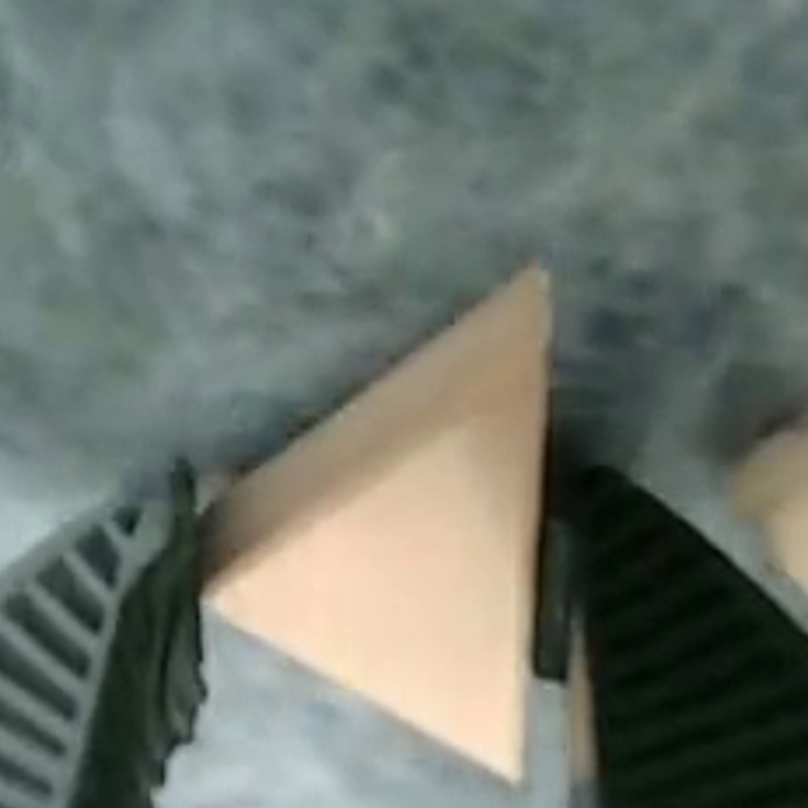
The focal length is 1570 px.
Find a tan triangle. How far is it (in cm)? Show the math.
Pixel: (417, 533)
Edges: (217, 504), (541, 525)
Span in pixels = √((541 − 217)² + (525 − 504)²) = 325 px
Real span ≈ 2.6 cm
Depth = focal length × real span ÷ span in pixels = 1570 × 2.6 ÷ 325 = 12.6 cm
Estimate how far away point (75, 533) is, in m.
0.11
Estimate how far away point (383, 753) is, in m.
0.14
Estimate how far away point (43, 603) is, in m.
0.11
